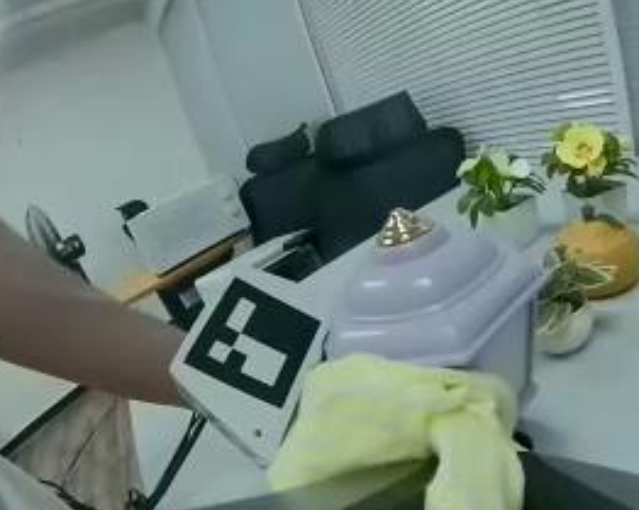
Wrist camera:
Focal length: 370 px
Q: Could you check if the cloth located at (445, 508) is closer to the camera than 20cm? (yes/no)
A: yes
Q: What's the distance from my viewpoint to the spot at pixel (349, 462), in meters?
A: approximately 0.101m
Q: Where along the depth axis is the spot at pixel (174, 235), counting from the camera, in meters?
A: approximately 1.672m
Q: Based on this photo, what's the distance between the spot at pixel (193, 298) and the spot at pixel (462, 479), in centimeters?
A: approximately 201.7cm
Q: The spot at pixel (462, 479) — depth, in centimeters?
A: approximately 8.0cm
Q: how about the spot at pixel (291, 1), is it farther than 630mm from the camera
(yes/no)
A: yes
